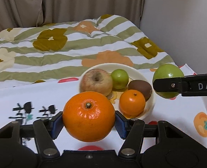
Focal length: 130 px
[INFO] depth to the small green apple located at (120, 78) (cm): 33.1
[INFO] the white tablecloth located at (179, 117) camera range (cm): 31.8
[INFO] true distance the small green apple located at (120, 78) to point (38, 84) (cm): 23.4
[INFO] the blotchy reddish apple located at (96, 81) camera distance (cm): 29.5
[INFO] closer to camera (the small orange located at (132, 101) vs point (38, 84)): small orange located at (132, 101)
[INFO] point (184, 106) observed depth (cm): 34.6
